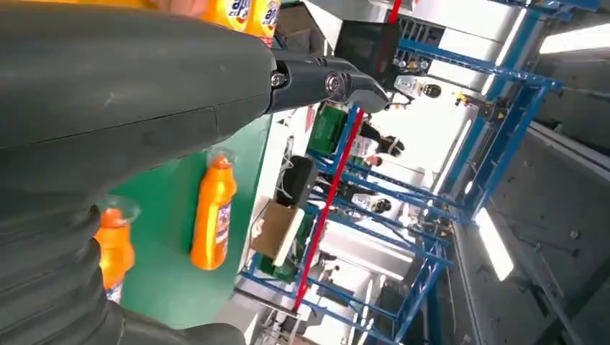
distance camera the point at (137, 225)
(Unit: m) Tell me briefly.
Looking through the camera, the point at (137, 225) is about 0.534 metres away.

